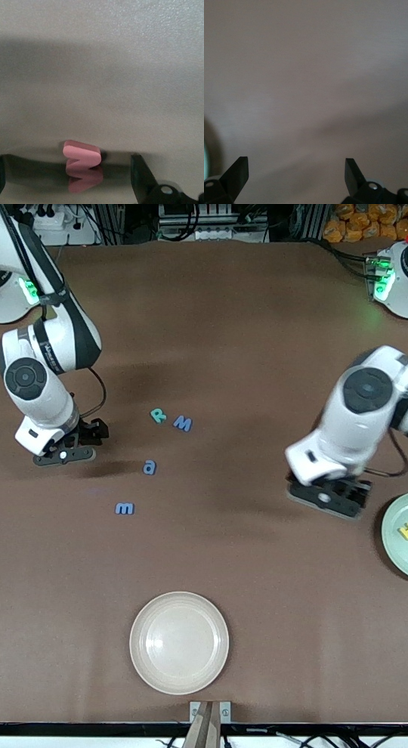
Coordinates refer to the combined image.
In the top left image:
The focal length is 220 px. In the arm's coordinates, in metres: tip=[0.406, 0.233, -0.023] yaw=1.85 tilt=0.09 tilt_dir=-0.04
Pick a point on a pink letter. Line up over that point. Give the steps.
Pink letter: pixel (81, 154)
Where the gripper would land: (67, 158)
Gap right in the picture ≈ 0.011 m
Gap up in the picture ≈ 0.016 m
Picture right, in the arm's axes = (cos(yaw), sin(yaw)) = (cos(1.85), sin(1.85)) = (-0.276, 0.961)
Picture up, in the arm's axes = (-sin(yaw), cos(yaw)) = (-0.961, -0.276)
Move = gap right × picture right + gap up × picture up = 0.011 × (-0.276, 0.961) + 0.016 × (-0.961, -0.276) = (-0.018, 0.006) m
New position = tip + move = (0.406, 0.233) + (-0.018, 0.006) = (0.388, 0.239) m
Length of the move = √((-0.018)² + 0.006²) = 0.019 m
Lined up already (within 0.02 m)? 0.019 < 0.02, so yes
